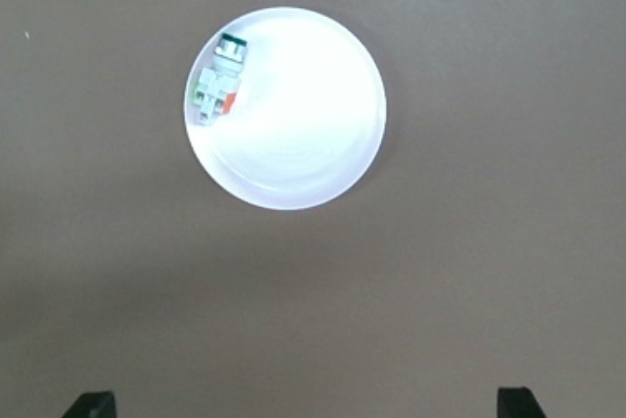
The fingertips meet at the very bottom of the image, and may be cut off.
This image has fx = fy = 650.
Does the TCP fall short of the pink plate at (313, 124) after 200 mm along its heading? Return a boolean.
true
